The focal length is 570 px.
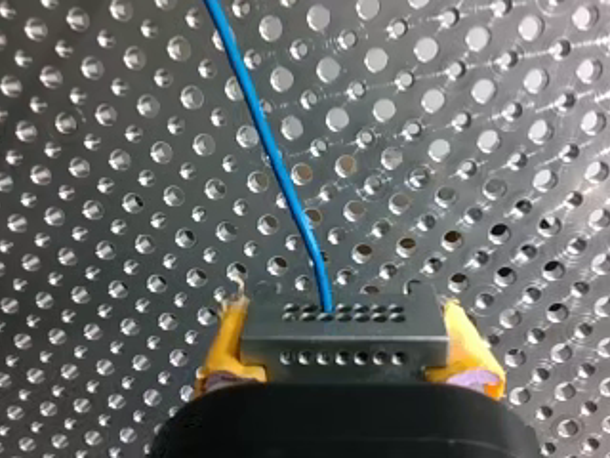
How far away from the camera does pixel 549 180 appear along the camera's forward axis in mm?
235

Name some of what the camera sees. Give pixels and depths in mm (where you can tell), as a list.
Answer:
- perforated table (546, 144): 231 mm
- blue cable (279, 172)
- grey connector block (347, 342): 110 mm

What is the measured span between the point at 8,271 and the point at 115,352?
0.064 meters

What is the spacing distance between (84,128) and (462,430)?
9.06 inches

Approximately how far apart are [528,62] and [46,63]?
0.202 m

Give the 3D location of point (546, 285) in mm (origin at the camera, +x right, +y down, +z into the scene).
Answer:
(106, 25, 247)

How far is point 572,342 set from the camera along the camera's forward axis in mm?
252

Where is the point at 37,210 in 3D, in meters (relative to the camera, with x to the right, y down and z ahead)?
(-0.126, -0.008, 0.278)

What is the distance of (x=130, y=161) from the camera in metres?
0.264

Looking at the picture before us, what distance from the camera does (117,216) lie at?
0.272 metres

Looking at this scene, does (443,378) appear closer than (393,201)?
Yes

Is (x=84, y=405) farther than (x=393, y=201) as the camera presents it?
Yes

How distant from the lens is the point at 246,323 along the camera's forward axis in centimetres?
11.6

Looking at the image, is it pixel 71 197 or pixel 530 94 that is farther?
pixel 71 197

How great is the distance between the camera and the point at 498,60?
22.6 centimetres

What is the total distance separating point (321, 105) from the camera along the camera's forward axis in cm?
24.2

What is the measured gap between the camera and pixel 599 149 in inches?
8.98

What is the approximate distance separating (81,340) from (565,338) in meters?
0.234
